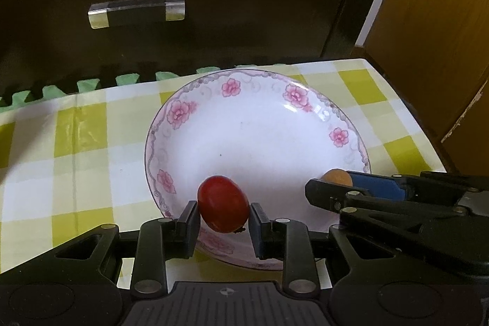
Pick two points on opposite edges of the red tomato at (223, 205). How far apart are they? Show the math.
Real size ≈ 3.3 cm
Edge pixels: (220, 175), (226, 233)
Size in the image = √((226 - 220)² + (233 - 175)²) = 58 px
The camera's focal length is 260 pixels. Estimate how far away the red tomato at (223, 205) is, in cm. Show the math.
Distance from the camera = focal length × real size / size in the image = 260 × 3.3 / 58 = 14.8 cm
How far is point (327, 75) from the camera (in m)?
0.306
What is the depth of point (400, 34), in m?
0.635
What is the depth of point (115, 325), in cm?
4.4
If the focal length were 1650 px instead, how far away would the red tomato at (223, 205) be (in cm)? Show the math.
Distance from the camera = focal length × real size / size in the image = 1650 × 3.3 / 58 = 93.9 cm
